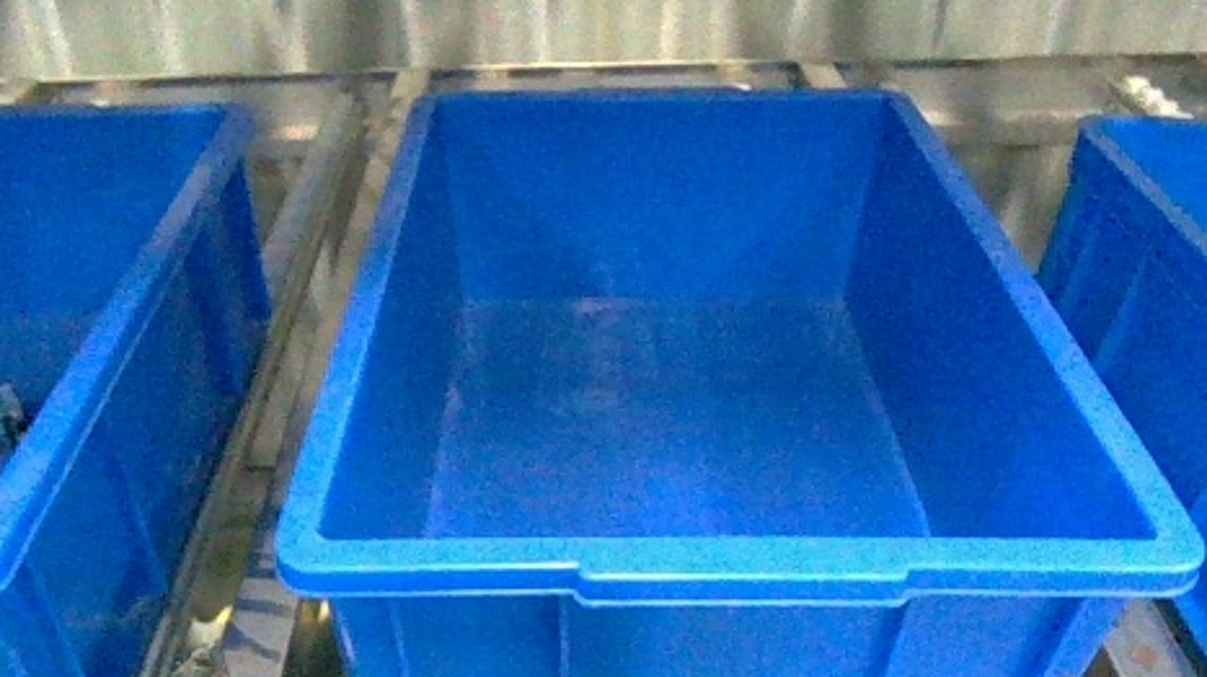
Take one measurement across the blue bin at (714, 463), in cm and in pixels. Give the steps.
Physical size ≈ 34.1 cm
Edge pixels: (309, 440), (1129, 428)
Size in pixels = √((1129 − 309)² + (440 − 428)²) = 820 px
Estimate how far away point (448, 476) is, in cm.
66.9
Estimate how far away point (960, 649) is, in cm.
41.1
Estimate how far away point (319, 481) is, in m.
0.411
